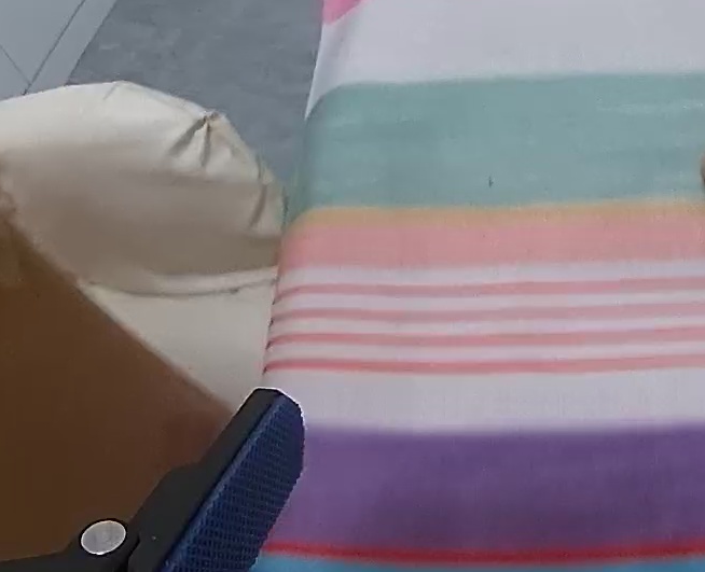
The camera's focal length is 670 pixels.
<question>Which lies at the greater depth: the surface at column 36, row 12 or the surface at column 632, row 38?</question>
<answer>The surface at column 36, row 12</answer>
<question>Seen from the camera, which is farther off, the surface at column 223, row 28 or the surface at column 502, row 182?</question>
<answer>The surface at column 223, row 28</answer>
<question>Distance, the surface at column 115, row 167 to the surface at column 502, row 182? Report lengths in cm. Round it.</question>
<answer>20 cm</answer>
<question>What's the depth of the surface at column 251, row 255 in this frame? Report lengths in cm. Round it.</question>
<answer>37 cm</answer>
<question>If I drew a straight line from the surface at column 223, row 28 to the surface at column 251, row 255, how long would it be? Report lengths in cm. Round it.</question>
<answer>93 cm</answer>
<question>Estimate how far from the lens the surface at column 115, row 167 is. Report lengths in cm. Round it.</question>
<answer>33 cm</answer>
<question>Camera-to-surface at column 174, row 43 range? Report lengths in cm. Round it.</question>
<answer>119 cm</answer>
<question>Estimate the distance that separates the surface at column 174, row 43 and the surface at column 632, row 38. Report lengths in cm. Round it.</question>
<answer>105 cm</answer>
